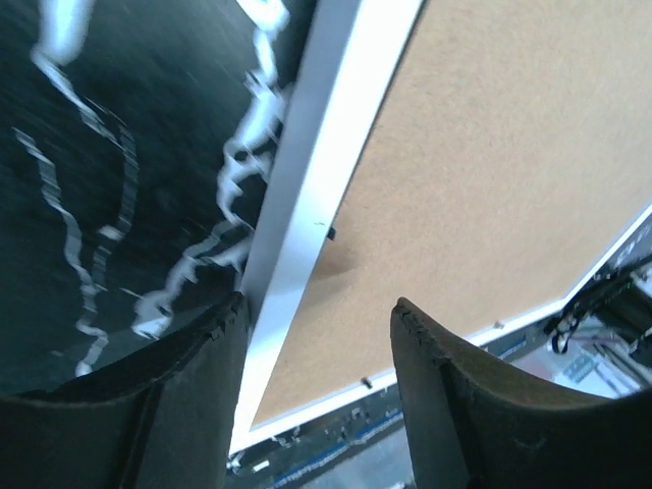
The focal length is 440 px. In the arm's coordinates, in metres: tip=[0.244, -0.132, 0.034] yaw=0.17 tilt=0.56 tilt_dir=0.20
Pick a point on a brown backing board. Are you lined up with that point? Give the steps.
Brown backing board: at (559, 99)
Spot straight below the gripper: (305, 284)
Gap right in the image ≈ 0.112 m
Gap up in the image ≈ 0.038 m
Image right, in the arm's axes = (cos(yaw), sin(yaw)) = (cos(0.17), sin(0.17)) = (0.986, 0.169)
Image up, in the arm's axes = (-sin(yaw), cos(yaw)) = (-0.169, 0.986)
Move = gap right × image right + gap up × image up = 0.112 × (0.986, 0.169) + 0.038 × (-0.169, 0.986) = (0.104, 0.056) m
New position = tip + move = (0.244, -0.132) + (0.104, 0.056) = (0.348, -0.076) m
Distance to move = √(0.104² + 0.056²) = 0.118 m
Lined up (within 0.02 m)? 0.118 ≥ 0.02, so no
